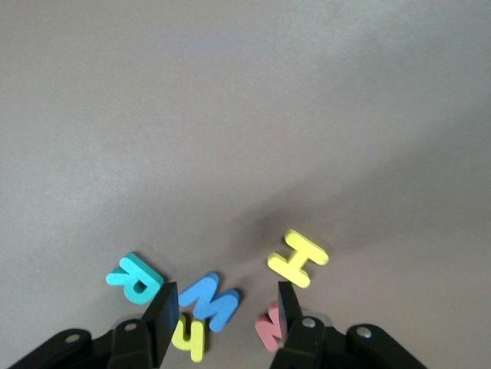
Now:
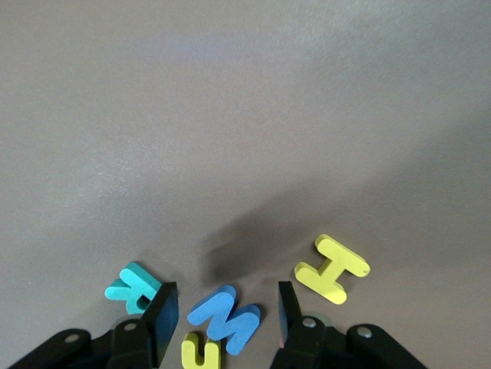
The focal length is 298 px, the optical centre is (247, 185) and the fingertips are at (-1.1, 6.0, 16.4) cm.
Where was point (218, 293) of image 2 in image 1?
[203, 278]
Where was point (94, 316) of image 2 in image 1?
[95, 300]
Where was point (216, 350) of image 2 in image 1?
[201, 328]
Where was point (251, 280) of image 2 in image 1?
[230, 267]
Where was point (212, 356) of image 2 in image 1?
[197, 333]
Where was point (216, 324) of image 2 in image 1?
[201, 305]
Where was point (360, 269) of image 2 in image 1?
[321, 258]
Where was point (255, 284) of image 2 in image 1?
[234, 270]
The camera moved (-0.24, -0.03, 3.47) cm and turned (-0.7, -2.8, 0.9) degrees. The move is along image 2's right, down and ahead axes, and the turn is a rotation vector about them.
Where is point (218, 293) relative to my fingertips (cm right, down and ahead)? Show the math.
Same point in image 1: (203, 278)
Lens distortion: small
Corrected for the turn = (203, 278) rotated by (0.7, 2.8, -0.9) degrees = (219, 274)
Parallax in y = 274 - 293 = -19 px
Pixels from centre = 274 - 185 = 89 px
Depth = (focal length * move down - pixels from centre * move ahead) / parallax = (298 * (-0.03) - 89 * 3.47) / (-19) = (-8.94 - 308.83) / (-19) = -317.77 / (-19) = 16.7 cm
Right of the camera = (x - centre x) * depth / focal length = (218 - 247) * 16.7 / 298 = -1.6 cm
Down from the camera = (y - centre y) * depth / focal length = (293 - 185) * 16.7 / 298 = 6.1 cm
From the fingertips = (right, down, depth) - fingertips = (-1.6, 6.1, 16.7) - (-1.1, 6.0, 16.4) = (-0.5, 0.1, 0.3) cm
Between the fingers? yes
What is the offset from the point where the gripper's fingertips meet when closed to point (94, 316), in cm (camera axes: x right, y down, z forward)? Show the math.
Same point in image 1: (95, 300)
Lens distortion: small
Corrected for the turn = (95, 300) rotated by (0.7, 2.8, -0.9) degrees = (115, 295)
Parallax in x = 115 - 94 = 21 px
Pixels from centre = 115 - 247 = -132 px
Depth = (focal length * move right - pixels from centre * move ahead) / parallax = (298 * (-0.24) - (-132) * 3.47) / 21 = (-71.52 - (-458.04)) / 21 = 386.52 / 21 = 18.4 cm
Right of the camera: about -9.6 cm
Down from the camera: about 8.2 cm
From the fingertips = (right, down, depth) - fingertips = (-9.6, 8.2, 18.4) - (-1.1, 6.0, 16.4) = (-8.5, 2.2, 2.0) cm
Between the fingers? no
